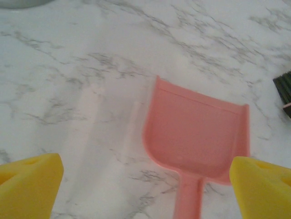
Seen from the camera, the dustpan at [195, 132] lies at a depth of 25.0 cm.
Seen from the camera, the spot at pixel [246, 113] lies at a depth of 26.4 cm.
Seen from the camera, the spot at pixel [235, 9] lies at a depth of 35.0 cm.
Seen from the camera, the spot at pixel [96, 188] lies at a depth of 21.3 cm.
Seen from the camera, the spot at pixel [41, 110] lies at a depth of 23.9 cm.
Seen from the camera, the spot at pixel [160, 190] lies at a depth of 22.0 cm.
